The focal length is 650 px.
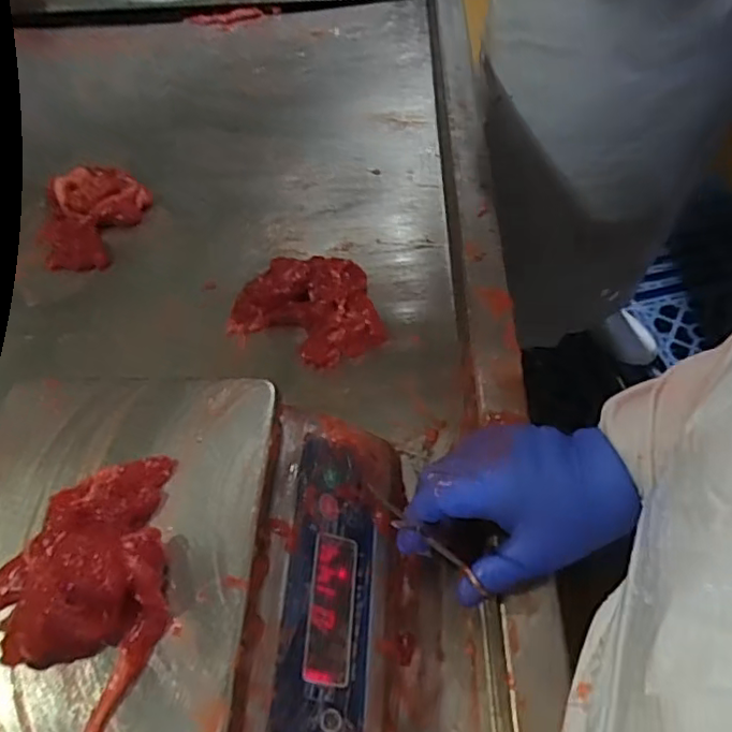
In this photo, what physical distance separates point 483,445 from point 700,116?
0.601 meters

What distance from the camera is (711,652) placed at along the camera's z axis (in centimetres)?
18.6

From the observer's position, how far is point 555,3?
0.687 metres

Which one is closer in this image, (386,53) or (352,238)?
(352,238)

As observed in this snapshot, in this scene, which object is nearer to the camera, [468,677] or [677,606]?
[677,606]

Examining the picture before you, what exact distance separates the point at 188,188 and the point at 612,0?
46.4 centimetres

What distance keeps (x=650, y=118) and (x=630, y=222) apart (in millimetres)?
155

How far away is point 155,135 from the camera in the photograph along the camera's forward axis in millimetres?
790

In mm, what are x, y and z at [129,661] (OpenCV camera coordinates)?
(-118, 148, 323)

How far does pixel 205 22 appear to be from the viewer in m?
0.943

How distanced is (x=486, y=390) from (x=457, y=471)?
10.4 cm

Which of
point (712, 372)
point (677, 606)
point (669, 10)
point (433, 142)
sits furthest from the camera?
point (433, 142)

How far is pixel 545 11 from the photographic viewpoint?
27.63 inches

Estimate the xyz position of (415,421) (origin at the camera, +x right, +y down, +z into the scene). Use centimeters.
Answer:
(4.1, 4.6, 53.2)

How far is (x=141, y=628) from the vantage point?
12.86 inches

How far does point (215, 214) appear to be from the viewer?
0.699m

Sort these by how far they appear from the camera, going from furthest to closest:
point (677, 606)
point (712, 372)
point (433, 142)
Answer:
point (433, 142)
point (712, 372)
point (677, 606)

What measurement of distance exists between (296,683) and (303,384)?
0.841 ft

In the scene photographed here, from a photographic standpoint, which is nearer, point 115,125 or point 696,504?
point 696,504

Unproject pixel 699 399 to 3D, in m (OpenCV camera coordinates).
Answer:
(0.210, 0.021, 0.406)

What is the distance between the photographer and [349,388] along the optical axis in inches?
21.93

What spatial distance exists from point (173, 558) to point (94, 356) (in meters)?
0.337

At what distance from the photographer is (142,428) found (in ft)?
1.339
